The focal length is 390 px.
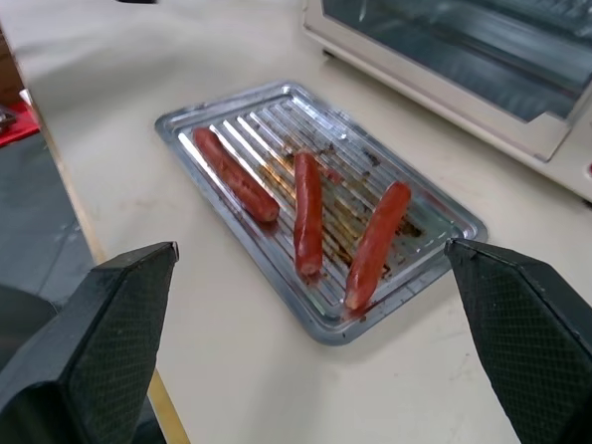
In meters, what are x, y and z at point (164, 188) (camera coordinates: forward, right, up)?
(0.282, -0.094, 0.024)

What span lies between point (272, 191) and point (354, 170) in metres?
0.064

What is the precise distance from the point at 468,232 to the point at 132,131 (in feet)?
0.891

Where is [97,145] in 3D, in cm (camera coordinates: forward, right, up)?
(31.5, -16.1, 6.2)

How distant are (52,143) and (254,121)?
16.5 cm

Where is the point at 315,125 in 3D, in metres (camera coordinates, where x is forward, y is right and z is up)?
(0.332, 0.017, 0.081)

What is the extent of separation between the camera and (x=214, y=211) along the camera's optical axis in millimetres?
265

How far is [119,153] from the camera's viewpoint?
1.013 feet

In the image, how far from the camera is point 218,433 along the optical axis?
17.4 cm

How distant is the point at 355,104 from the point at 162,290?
0.304 meters

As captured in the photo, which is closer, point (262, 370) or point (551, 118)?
point (262, 370)

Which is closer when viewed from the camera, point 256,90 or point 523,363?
point 523,363

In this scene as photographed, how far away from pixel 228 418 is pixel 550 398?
0.487ft

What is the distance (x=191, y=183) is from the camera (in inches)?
11.20

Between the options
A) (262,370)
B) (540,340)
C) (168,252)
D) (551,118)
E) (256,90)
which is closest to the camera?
(540,340)

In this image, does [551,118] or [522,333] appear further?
[551,118]

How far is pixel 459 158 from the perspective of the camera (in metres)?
0.300

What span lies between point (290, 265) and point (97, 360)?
0.570ft

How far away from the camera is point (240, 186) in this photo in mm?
265

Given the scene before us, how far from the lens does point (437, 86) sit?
31.2 centimetres

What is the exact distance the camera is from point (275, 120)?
0.337m

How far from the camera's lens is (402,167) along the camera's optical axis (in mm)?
293

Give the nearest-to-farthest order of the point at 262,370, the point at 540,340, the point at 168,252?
1. the point at 540,340
2. the point at 168,252
3. the point at 262,370
